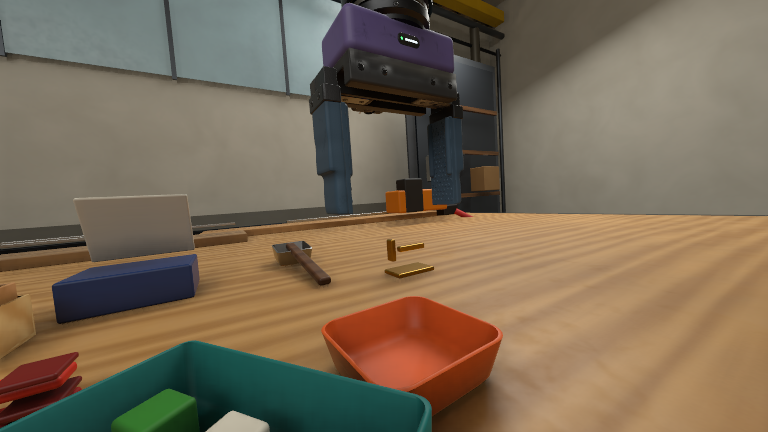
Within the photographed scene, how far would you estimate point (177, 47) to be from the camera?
5.675 feet

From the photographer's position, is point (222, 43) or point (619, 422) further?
point (222, 43)

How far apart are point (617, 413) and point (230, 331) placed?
13.50 inches

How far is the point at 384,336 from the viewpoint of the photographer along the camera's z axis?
25.4 cm

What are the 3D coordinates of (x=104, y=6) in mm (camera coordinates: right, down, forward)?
(-1611, -1207, 1554)

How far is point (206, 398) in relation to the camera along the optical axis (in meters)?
0.19

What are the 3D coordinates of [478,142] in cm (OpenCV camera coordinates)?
(94.9, -73.8, 270.7)

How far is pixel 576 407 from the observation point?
16.8cm

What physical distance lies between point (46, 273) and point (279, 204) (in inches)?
55.65

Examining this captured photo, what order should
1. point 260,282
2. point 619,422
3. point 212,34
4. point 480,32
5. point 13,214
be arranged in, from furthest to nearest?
point 480,32 > point 212,34 > point 13,214 > point 260,282 > point 619,422

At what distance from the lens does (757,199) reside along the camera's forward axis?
1768 millimetres

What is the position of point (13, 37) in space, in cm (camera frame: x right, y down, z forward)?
(-190.2, -91.7, 138.5)

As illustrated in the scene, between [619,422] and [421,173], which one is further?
[421,173]

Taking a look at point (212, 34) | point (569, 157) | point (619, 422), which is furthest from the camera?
point (569, 157)

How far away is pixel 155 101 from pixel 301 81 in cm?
96.3

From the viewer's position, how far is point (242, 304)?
1.266ft

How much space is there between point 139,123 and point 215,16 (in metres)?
0.88

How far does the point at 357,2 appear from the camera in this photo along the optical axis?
0.19m

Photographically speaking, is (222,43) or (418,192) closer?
(418,192)

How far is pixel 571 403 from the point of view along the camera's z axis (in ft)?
0.56

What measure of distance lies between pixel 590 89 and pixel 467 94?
110.4 centimetres

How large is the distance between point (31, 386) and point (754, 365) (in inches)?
19.61

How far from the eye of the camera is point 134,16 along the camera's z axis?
5.319 feet
